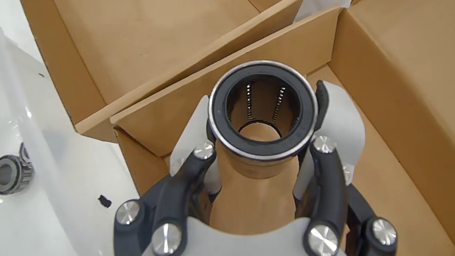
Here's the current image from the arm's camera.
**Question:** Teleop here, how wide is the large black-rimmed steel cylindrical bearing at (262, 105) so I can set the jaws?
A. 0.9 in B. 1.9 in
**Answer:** B.

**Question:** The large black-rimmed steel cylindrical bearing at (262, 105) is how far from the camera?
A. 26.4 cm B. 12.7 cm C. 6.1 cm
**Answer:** B.

